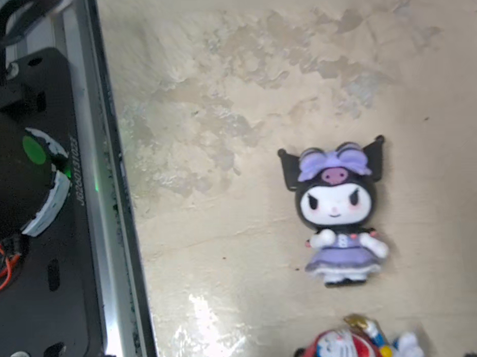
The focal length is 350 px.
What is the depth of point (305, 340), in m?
0.159
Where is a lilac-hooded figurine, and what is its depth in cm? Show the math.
Position in the image: (332, 180)
Edges: (331, 151), (349, 284)
Apparent size = sqrt((349 - 331)^2 + (284 - 151)^2) = 134 px
Actual size: about 5.4 cm
Depth = focal length * actual size / apparent size = 350 * 5.4 / 134 = 14.1 cm
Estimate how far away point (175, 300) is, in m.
0.174
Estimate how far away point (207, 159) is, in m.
0.201
